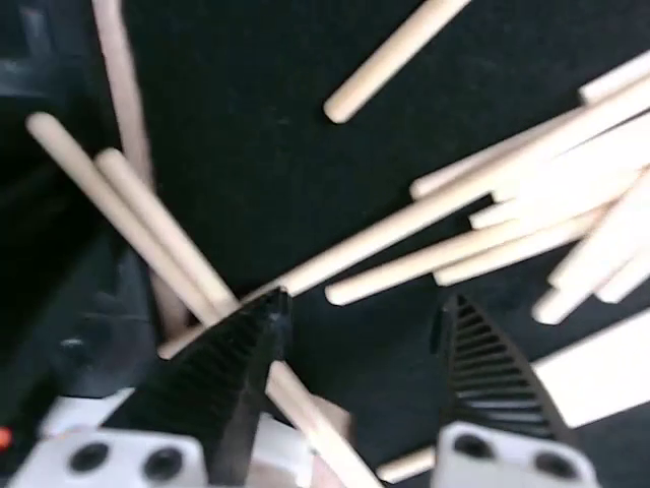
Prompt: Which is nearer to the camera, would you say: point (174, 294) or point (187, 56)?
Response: Point (187, 56)

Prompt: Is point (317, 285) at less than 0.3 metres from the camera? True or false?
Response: True

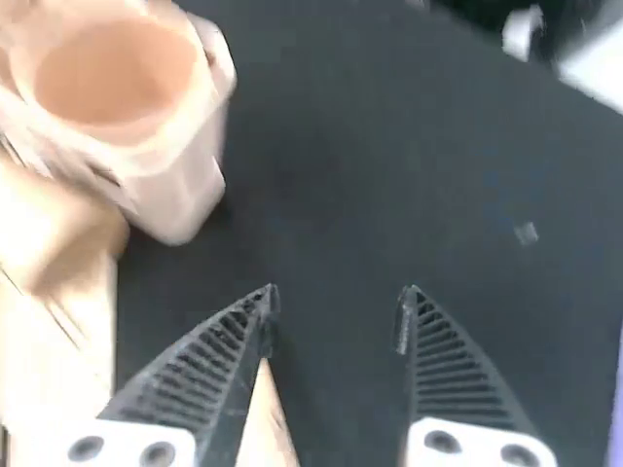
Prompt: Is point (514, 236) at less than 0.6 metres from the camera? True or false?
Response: True

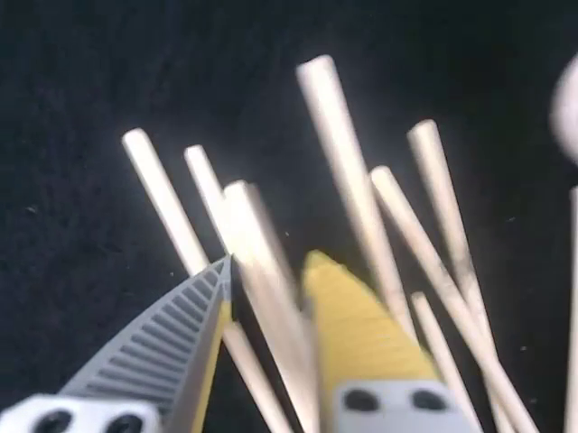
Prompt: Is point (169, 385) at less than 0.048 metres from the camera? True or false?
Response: False

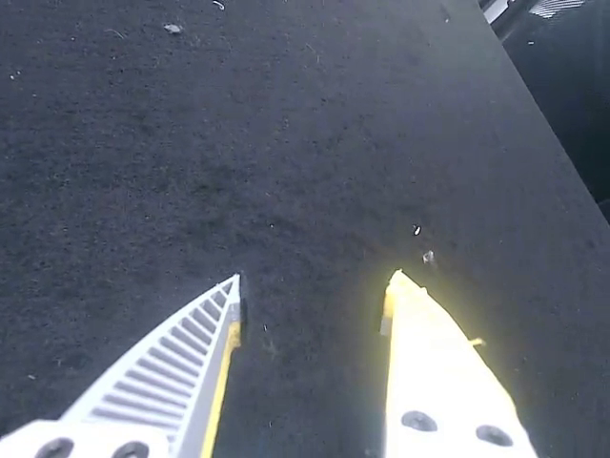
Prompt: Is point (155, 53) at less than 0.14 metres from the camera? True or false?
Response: False

